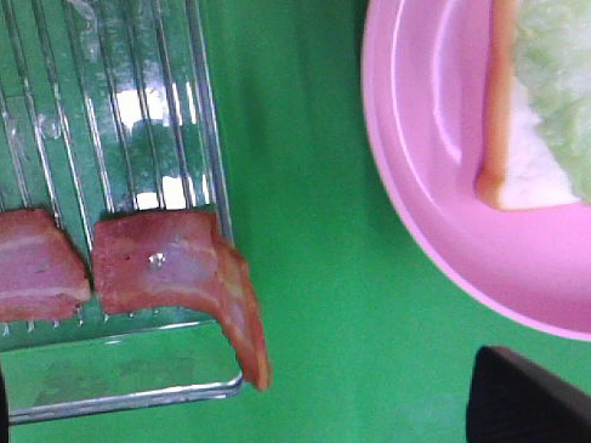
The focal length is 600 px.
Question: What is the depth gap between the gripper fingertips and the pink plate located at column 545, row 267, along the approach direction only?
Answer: 12.1 cm

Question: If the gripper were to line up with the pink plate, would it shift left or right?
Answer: right

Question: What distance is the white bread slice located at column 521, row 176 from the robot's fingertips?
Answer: 15.7 cm

